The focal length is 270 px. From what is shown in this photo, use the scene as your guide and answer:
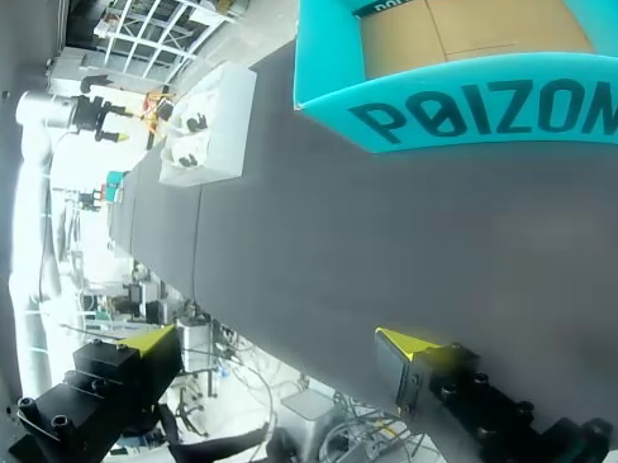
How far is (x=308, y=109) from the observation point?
257 mm

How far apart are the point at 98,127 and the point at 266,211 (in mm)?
564

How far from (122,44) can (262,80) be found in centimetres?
509.1

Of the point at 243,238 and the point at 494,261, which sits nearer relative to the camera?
the point at 494,261

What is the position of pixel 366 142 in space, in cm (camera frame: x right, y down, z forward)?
(7.7, -11.6, 33.3)

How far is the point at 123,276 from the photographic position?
147.80 inches

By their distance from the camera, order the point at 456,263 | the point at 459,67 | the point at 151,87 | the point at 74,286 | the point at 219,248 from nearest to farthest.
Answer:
the point at 459,67, the point at 456,263, the point at 219,248, the point at 74,286, the point at 151,87

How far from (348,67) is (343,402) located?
4.182 feet

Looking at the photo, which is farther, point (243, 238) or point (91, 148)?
point (91, 148)

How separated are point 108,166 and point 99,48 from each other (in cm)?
251.6

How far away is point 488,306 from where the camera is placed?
0.822ft

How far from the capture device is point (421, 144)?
31.0 centimetres

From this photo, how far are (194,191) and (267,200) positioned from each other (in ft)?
1.30

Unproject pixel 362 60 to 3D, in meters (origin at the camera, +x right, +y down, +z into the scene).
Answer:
(0.096, -0.281, 0.370)

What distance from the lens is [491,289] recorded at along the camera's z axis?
250mm

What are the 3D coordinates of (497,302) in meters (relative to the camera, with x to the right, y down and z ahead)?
(0.219, 0.079, 0.243)

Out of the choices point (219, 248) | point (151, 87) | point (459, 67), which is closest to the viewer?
point (459, 67)

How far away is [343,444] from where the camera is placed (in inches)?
37.00

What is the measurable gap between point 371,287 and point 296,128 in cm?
32.3

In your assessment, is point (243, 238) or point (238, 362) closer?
point (243, 238)

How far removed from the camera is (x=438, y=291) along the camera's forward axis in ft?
0.97

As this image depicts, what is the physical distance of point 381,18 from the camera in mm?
345

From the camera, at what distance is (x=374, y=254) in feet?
1.20
